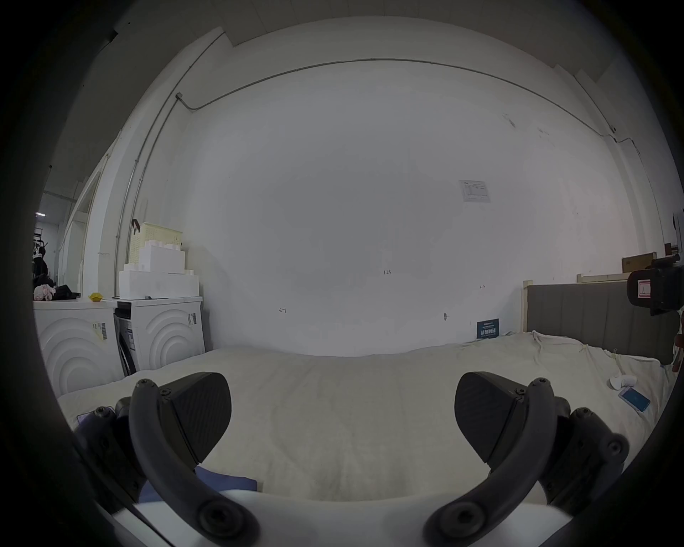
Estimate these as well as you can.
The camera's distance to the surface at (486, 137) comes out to 110.4 cm.
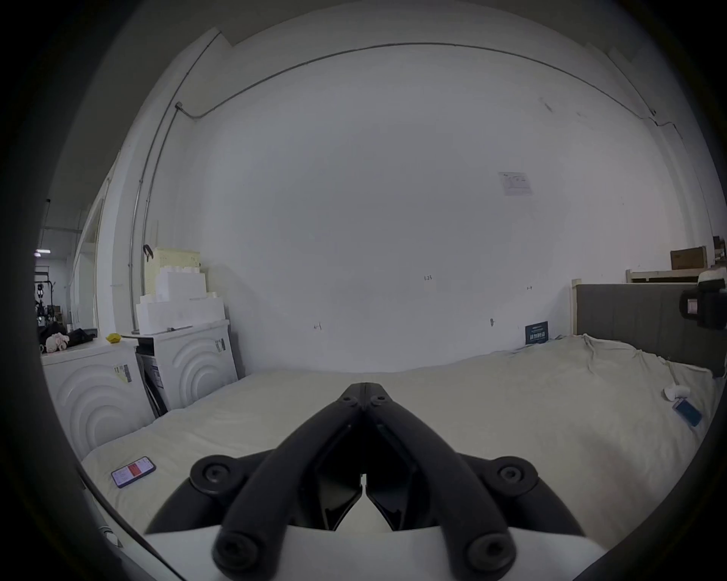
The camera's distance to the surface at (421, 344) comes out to 111.2 cm.
